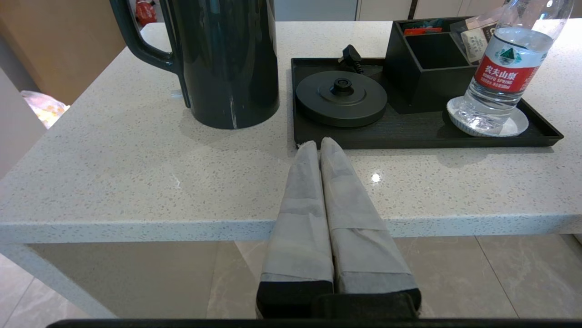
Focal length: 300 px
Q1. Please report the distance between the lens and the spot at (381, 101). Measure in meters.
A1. 0.454

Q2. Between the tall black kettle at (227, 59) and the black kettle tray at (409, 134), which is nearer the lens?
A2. tall black kettle

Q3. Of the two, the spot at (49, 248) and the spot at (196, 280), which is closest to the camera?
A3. spot at (49, 248)

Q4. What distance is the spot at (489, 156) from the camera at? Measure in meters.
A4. 0.399

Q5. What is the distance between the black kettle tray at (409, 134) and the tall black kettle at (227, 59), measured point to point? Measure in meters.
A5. 0.272

